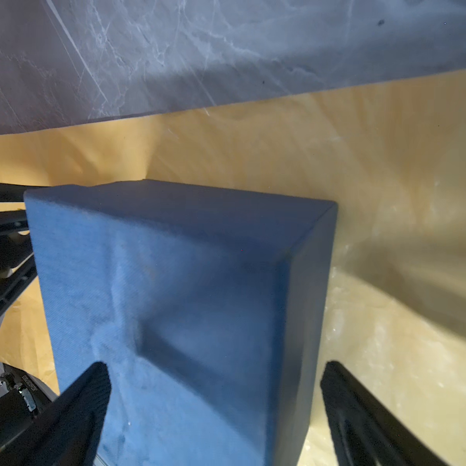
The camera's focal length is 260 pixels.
> What is the current distance between the fingertips and the paper located at <454, 160>?
11.4 cm.
